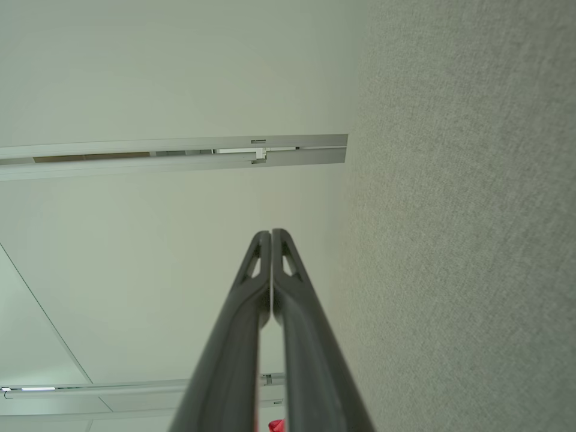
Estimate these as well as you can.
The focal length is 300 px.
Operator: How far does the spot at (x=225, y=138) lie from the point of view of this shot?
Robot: Close to 70.6 cm.
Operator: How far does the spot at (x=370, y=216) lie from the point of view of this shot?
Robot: Close to 32.9 cm.
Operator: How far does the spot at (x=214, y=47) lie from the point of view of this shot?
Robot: Close to 60.0 cm.
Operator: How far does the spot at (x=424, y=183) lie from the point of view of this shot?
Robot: Close to 22.9 cm.
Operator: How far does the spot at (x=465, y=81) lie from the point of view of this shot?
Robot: Close to 18.6 cm.
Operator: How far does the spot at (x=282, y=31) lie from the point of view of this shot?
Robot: Close to 60.3 cm.
